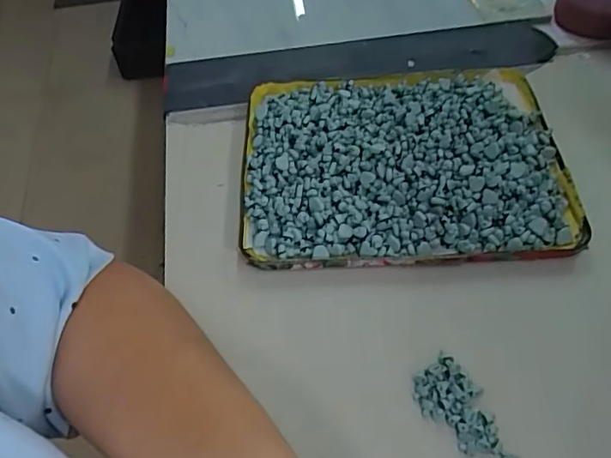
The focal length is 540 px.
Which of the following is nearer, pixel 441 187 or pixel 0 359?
pixel 0 359

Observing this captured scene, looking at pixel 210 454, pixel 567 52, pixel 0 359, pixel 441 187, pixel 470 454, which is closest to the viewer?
pixel 210 454

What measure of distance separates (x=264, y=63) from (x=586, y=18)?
33.9 centimetres

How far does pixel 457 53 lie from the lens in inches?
22.34

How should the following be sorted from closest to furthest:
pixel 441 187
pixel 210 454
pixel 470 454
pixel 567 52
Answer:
pixel 210 454 < pixel 470 454 < pixel 441 187 < pixel 567 52

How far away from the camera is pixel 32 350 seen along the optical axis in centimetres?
27.9

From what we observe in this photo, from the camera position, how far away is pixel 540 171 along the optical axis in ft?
1.372

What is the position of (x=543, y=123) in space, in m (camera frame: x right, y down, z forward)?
(0.197, -0.088, 0.447)

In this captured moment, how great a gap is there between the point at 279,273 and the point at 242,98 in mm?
196

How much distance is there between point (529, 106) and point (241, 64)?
270 millimetres

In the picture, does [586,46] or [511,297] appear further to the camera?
[586,46]

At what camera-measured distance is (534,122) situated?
17.79 inches

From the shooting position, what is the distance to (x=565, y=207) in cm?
40.0

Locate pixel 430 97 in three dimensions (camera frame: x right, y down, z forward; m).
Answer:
(0.109, -0.115, 0.470)

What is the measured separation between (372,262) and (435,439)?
121 millimetres

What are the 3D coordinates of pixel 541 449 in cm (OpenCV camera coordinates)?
(13.5, 12.6, 30.8)

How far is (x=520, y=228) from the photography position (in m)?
0.383

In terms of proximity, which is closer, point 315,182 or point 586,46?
point 315,182

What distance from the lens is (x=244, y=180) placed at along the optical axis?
0.433 metres

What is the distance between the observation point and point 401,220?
39.0 cm

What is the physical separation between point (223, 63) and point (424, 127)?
224 millimetres

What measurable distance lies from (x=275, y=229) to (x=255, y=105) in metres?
0.146

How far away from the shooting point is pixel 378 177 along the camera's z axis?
41.3 centimetres
